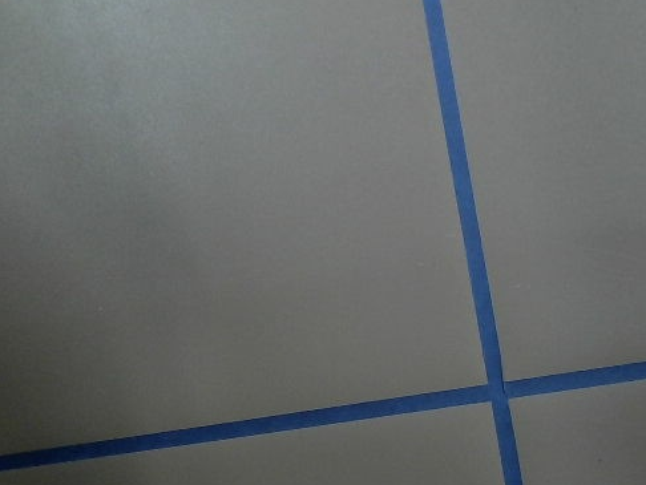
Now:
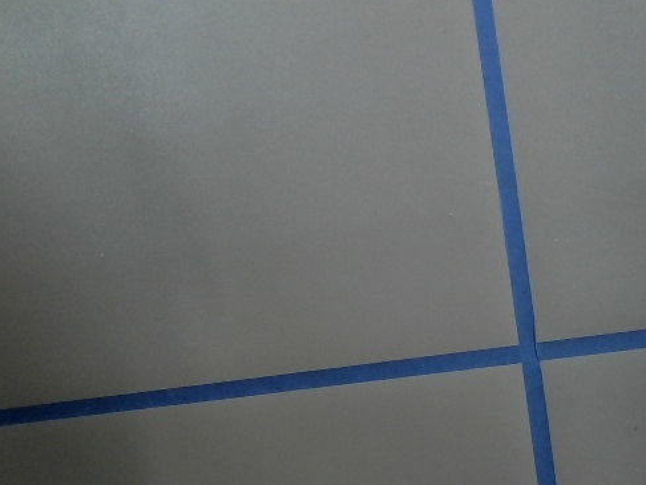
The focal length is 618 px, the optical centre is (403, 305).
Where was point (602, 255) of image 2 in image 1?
[562, 299]
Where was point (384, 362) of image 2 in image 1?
[364, 403]
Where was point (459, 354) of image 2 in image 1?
[433, 394]
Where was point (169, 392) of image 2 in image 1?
[164, 435]
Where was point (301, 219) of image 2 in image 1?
[283, 272]
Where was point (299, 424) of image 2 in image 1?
[286, 463]
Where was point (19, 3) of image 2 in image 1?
[21, 79]
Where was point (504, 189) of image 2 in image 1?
[469, 240]
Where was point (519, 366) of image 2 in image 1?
[488, 404]
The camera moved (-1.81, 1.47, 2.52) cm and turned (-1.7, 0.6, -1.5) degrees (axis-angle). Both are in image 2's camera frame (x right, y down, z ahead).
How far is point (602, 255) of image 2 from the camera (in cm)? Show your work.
Match in image 1: (562, 299)
Lens distortion: small
Corrected for the turn = (562, 299) rotated by (1.7, -0.6, 1.5) degrees = (556, 285)
Parallax in x = 556 - 602 = -46 px
Pixels from centre = 556 - 403 = 153 px
Depth = (focal length * move right - pixels from centre * move ahead) / parallax = (618 * (-1.81) - 153 * 2.52) / (-46) = (-1118.58 - 385.56) / (-46) = -1504.14 / (-46) = 32.7 cm
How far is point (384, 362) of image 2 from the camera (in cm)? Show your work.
Match in image 1: (364, 403)
Lens distortion: small
Corrected for the turn = (364, 403) rotated by (1.7, -0.6, 1.5) degrees = (355, 383)
Parallax in x = 355 - 384 = -29 px
Pixels from centre = 355 - 403 = -48 px
Depth = (focal length * move right - pixels from centre * move ahead) / parallax = (618 * (-1.81) - (-48) * 2.52) / (-29) = (-1118.58 - (-120.96)) / (-29) = -997.62 / (-29) = 34.4 cm
